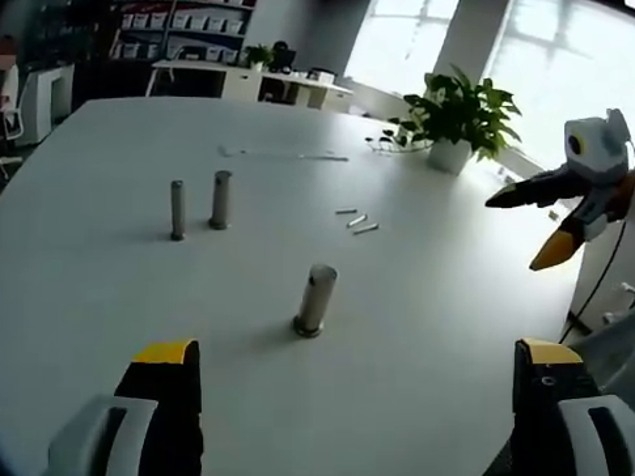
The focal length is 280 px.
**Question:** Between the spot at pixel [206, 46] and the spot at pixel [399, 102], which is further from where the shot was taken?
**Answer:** The spot at pixel [206, 46]

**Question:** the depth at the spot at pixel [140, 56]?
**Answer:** ~3.33 meters

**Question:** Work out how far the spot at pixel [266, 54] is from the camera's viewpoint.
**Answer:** ~2.73 meters

